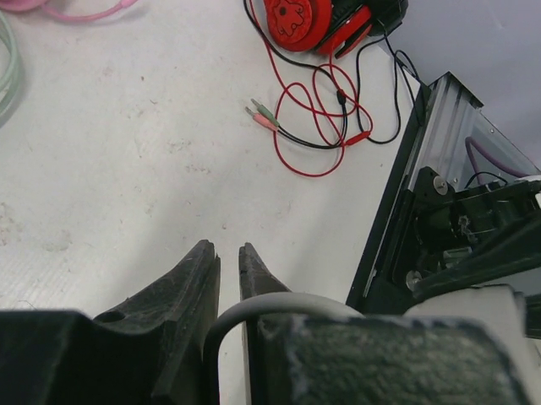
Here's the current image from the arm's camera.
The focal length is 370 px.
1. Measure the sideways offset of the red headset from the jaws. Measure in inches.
4.0 to the right
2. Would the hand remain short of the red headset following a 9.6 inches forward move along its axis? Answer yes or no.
Yes
